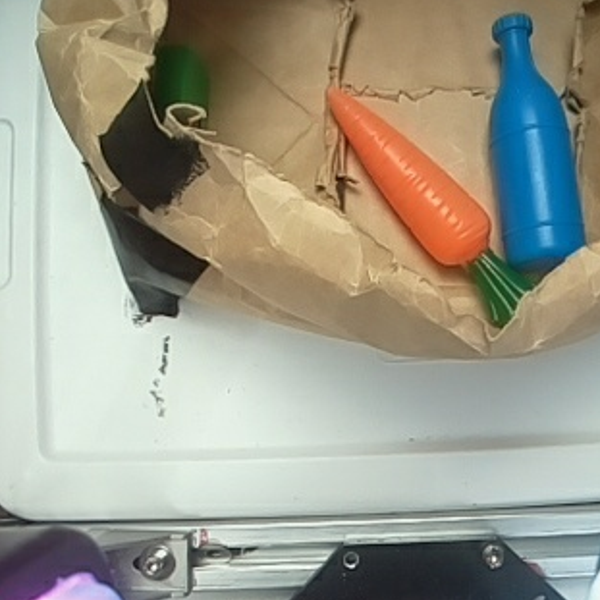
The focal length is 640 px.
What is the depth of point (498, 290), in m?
0.27
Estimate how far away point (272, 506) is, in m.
0.28
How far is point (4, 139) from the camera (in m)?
0.30
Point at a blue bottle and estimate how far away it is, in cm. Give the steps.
Pixel: (529, 132)
Endpoints: (490, 148), (570, 137)
Span in pixels = √((570 − 490)² + (148 − 137)²) = 81 px
Physical span ≈ 3.3 cm
Depth = focal length × physical span ÷ span in pixels = 640 × 3.3 ÷ 81 = 26.1 cm
